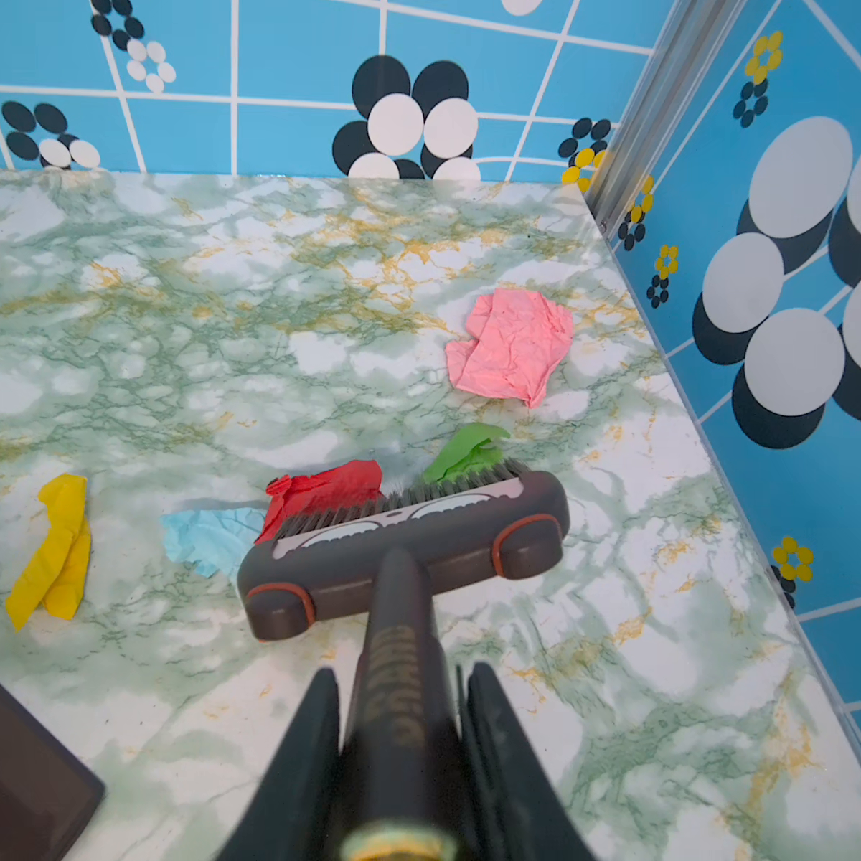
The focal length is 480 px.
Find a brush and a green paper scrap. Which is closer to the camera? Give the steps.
Brush: pixel (483, 524), depth ≈ 15.7 cm
Green paper scrap: pixel (468, 453), depth ≈ 34.6 cm
Compare the depths: 15.7 < 34.6
Closer to the camera: brush
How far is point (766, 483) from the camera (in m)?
0.402
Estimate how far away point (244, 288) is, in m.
0.418
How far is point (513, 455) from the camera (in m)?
0.367
